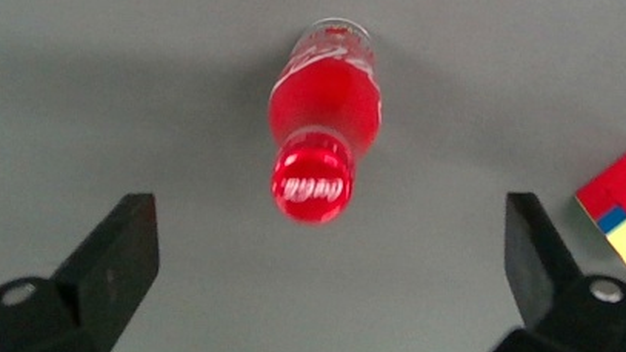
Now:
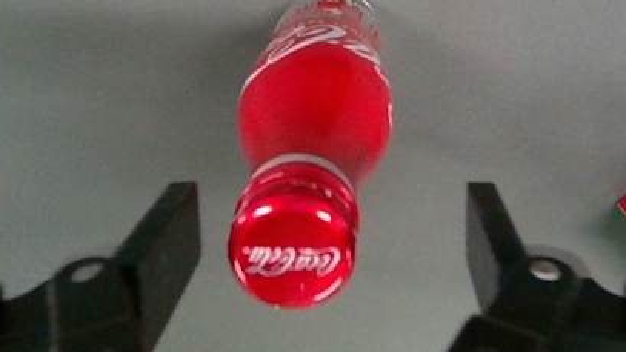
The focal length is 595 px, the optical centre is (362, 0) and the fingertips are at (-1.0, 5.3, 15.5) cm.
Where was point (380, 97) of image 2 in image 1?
[372, 98]
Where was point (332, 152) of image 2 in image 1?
[336, 129]
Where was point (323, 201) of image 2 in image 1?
[332, 152]
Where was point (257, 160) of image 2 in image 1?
[285, 135]
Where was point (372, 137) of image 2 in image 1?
[366, 126]
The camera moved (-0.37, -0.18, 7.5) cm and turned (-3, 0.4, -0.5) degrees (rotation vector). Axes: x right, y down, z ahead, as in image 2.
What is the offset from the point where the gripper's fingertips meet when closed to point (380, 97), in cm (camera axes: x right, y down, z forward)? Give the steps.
Same point in image 1: (372, 98)
Lens distortion: small
Corrected for the turn = (372, 98) rotated by (3, -0.4, 0.5) degrees = (367, 66)
Parallax in y = 66 − 97 = -31 px
Pixels from centre = 66 − 0 = 66 px
Depth = (focal length × move down − pixels from centre × move ahead) / parallax = (595 × (-0.18) − 66 × 7.5) / (-31) = (-107.1 − 495) / (-31) = -602.1 / (-31) = 19.4 cm
Right of the camera = (x − centre x) × depth / focal length = (380 − 362) × 19.4 / 595 = 0.6 cm
Down from the camera = (y − centre y) × depth / focal length = (97 − 0) × 19.4 / 595 = 3.2 cm
Offset = (right, down, depth) − fingertips = (0.6, 3.2, 19.4) − (-1.0, 5.3, 15.5) = (1.6, -2.1, 3.9) cm
Between the fingers? no
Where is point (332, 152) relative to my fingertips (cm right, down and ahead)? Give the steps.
Same point in image 1: (336, 129)
Lens distortion: small
Corrected for the turn = (336, 129) rotated by (3, -0.4, 0.5) degrees = (331, 97)
Parallax in y = 97 − 152 = -55 px
Pixels from centre = 97 − 0 = 97 px
Depth = (focal length × move down − pixels from centre × move ahead) / parallax = (595 × (-0.18) − 97 × 7.5) / (-55) = (-107.1 − 727.5) / (-55) = -834.6 / (-55) = 15.2 cm
Right of the camera = (x − centre x) × depth / focal length = (332 − 362) × 15.2 / 595 = -0.8 cm
Down from the camera = (y − centre y) × depth / focal length = (152 − 0) × 15.2 / 595 = 3.9 cm
Offset = (right, down, depth) − fingertips = (-0.8, 3.9, 15.2) − (-1.0, 5.3, 15.5) = (0.2, -1.4, -0.3) cm
Between the fingers? maybe
